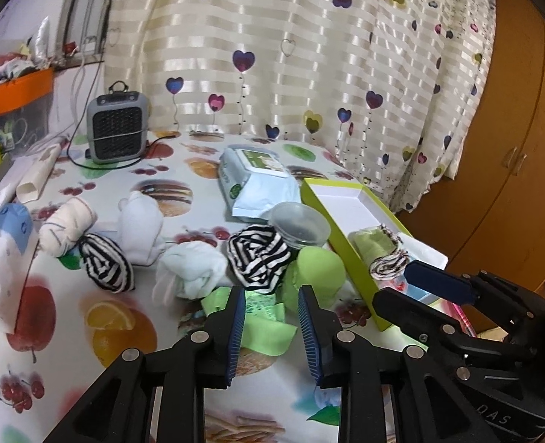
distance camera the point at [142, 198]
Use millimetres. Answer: approx. 227 millimetres
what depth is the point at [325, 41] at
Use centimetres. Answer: approx. 50.4 centimetres
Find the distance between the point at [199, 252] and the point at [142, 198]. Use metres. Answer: approx. 0.102 metres
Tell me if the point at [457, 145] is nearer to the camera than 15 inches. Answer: nope
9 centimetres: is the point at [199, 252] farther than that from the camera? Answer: yep
